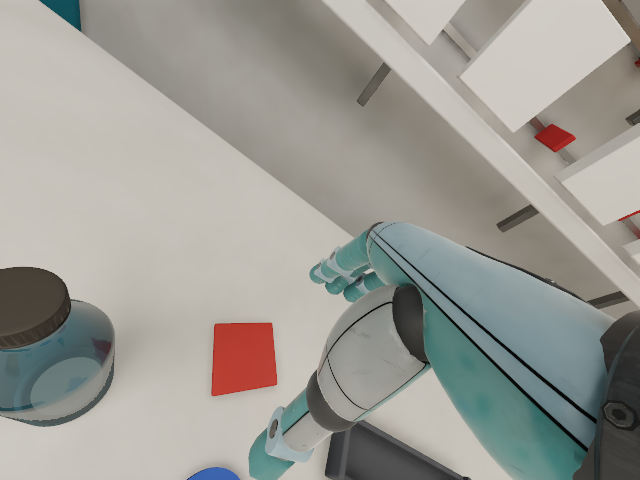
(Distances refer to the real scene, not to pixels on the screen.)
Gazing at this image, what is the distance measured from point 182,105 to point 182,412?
1.634m

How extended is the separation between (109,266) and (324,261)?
300 mm

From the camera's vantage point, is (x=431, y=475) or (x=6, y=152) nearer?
(x=6, y=152)

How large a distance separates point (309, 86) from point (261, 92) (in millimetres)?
264

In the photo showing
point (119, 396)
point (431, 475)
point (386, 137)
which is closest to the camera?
point (119, 396)

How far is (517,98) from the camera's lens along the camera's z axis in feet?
1.847

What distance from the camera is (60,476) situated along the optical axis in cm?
21.0

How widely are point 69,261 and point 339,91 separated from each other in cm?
120.6

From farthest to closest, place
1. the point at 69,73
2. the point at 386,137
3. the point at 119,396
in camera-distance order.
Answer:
the point at 386,137
the point at 69,73
the point at 119,396

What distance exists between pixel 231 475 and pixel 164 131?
0.584m

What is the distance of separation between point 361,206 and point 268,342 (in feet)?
4.084

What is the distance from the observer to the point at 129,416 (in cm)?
25.2

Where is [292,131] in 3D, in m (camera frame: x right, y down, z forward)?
(-0.153, -0.602, 1.334)

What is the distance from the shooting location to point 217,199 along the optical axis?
47.8 centimetres

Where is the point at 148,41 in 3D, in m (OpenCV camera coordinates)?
(-0.886, -1.025, 1.243)

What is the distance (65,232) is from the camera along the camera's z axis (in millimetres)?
309

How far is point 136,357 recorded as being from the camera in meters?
0.281

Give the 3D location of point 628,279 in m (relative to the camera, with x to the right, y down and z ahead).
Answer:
(1.004, 0.129, 0.783)

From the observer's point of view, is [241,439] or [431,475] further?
[431,475]

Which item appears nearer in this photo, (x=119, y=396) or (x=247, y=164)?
(x=119, y=396)

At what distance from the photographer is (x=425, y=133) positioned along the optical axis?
1.172 meters

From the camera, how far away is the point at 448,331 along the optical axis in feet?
0.215

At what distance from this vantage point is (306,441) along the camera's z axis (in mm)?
110
